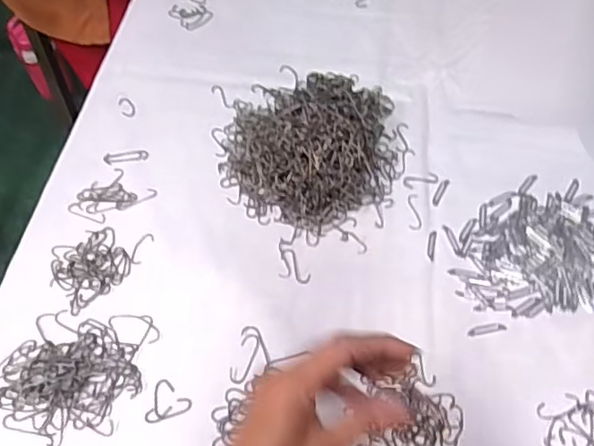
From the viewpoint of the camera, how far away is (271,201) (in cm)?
54.2

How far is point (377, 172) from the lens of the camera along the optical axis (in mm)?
556

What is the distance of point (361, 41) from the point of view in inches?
26.00

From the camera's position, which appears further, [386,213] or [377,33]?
[377,33]

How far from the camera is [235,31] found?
0.675 m

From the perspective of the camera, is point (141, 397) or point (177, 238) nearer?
point (141, 397)

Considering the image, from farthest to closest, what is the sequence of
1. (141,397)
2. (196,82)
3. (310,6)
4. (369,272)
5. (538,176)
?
(310,6)
(196,82)
(538,176)
(369,272)
(141,397)

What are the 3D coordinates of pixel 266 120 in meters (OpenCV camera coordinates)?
(-0.032, -0.104, 0.567)

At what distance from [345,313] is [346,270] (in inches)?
1.70

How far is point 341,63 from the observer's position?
648mm

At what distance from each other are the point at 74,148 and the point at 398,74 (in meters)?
0.363

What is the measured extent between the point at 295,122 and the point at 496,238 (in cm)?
21.8

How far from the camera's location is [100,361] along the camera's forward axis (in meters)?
0.459

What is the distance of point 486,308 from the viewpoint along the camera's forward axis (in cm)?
48.4

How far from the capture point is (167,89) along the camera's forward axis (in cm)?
62.6

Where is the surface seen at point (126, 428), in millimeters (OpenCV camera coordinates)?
(-135, 163, 433)

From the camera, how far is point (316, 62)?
2.124ft

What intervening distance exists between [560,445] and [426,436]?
10.2cm

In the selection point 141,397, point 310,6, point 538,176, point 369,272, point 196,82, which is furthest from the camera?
point 310,6

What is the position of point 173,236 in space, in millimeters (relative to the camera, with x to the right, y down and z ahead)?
(-118, 13, 527)

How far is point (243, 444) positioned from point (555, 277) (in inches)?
13.28

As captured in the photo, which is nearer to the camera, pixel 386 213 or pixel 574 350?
pixel 574 350

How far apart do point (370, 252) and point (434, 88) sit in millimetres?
216
